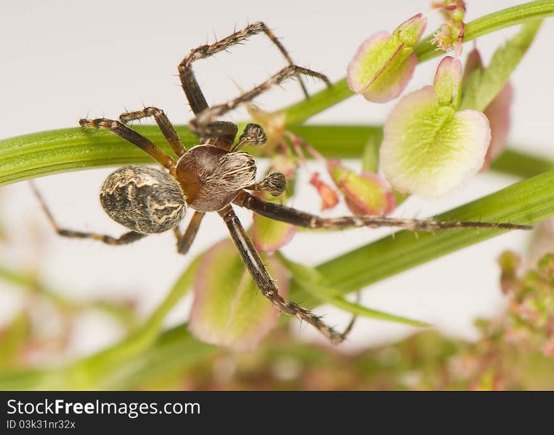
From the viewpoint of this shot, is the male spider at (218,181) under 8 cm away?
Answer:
yes
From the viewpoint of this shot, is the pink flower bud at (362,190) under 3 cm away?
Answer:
no
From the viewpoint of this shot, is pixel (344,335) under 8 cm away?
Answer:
yes
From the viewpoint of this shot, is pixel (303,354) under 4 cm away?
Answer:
no
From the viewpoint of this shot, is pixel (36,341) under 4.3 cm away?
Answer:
no
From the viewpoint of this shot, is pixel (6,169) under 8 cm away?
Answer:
yes
